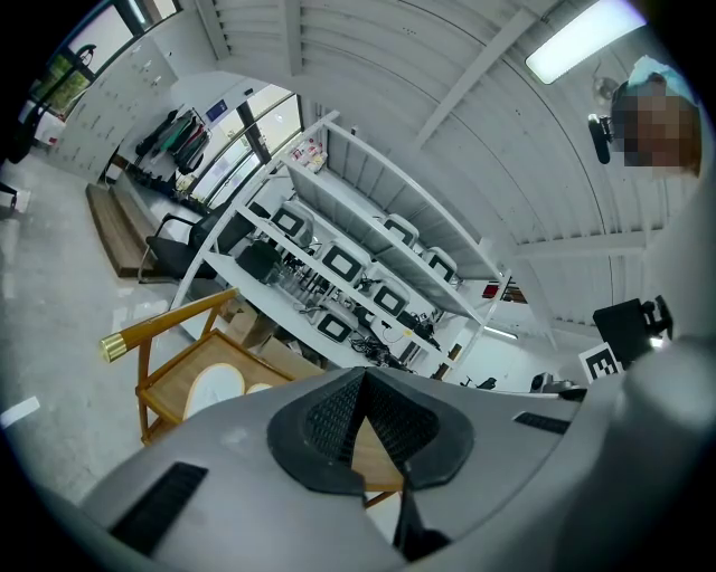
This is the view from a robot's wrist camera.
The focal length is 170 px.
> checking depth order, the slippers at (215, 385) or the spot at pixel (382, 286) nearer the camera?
the slippers at (215, 385)
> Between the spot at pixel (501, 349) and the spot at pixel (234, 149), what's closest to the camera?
the spot at pixel (234, 149)
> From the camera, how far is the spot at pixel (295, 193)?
1.43 m
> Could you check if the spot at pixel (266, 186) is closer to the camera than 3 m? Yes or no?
no
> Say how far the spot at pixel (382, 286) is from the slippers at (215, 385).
1.08 m
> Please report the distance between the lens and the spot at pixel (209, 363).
0.30 m
